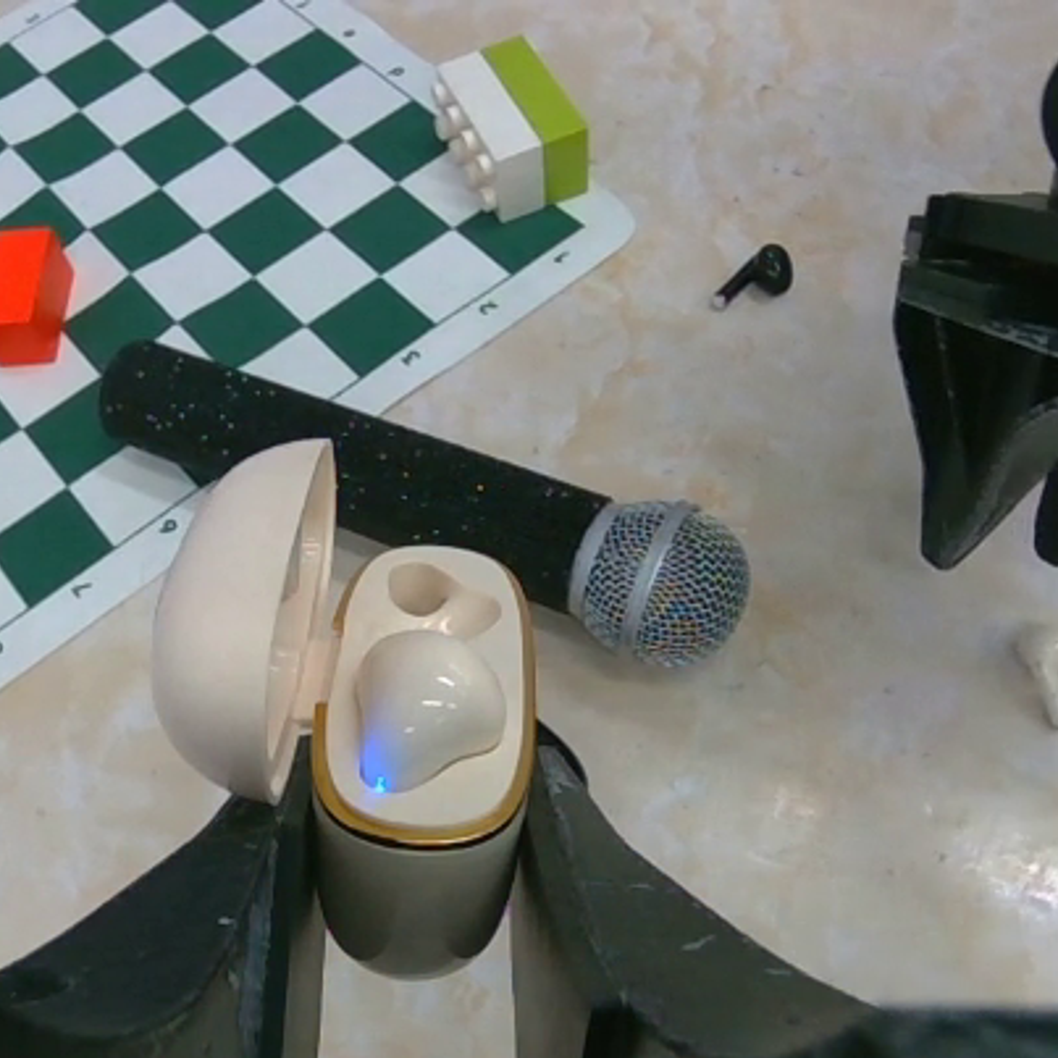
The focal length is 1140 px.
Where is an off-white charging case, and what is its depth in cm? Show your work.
Location: (261, 662)
Endpoints: (208, 497), (512, 865)
Span in pixels = √((512 - 208)² + (865 - 497)²) = 477 px
True span ≈ 4.9 cm
Distance = focal length × true span / span in pixels = 1140 × 4.9 / 477 = 11.7 cm
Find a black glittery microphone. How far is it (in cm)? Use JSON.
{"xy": [639, 565], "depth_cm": 32.4}
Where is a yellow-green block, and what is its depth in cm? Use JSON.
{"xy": [547, 106], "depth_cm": 43.9}
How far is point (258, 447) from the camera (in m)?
0.383
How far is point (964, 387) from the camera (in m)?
0.294
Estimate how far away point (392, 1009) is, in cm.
32.5
